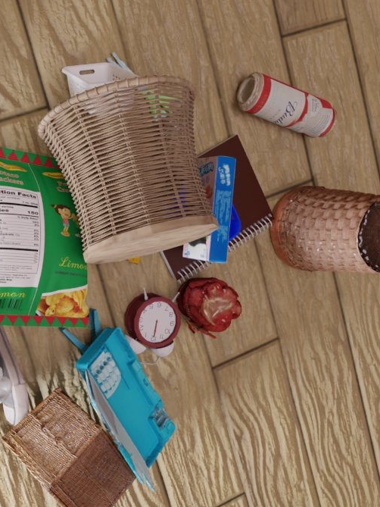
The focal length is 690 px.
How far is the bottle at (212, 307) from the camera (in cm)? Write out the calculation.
Edge pixels: (177, 306), (241, 306)
Actual span ~ 10.4 cm
Span in the image = 241 - 177 = 64 px
Distance = focal length * actual span / span in the image = 690 * 10.4 / 64 = 112.1 cm
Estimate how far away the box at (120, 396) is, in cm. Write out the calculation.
Edge pixels: (83, 346), (153, 482)
Actual span ~ 23.5 cm
Span in the image = sqrt((153 - 83)**2 + (482 - 346)**2) = 153 px
Distance = focal length * actual span / span in the image = 690 * 23.5 / 153 = 106.0 cm
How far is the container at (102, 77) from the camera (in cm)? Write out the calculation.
Edge pixels: (70, 95), (136, 74)
Actual span ~ 10.2 cm
Span in the image = sqrt((136 - 70)**2 + (95 - 74)**2) = 69 px
Distance = focal length * actual span / span in the image = 690 * 10.2 / 69 = 102.0 cm
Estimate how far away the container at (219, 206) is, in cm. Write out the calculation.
Edge pixels: (228, 178), (213, 244)
Actual span ~ 10.8 cm
Span in the image = sqrt((228 - 213)**2 + (244 - 178)**2) = 68 px
Distance = focal length * actual span / span in the image = 690 * 10.8 / 68 = 109.6 cm
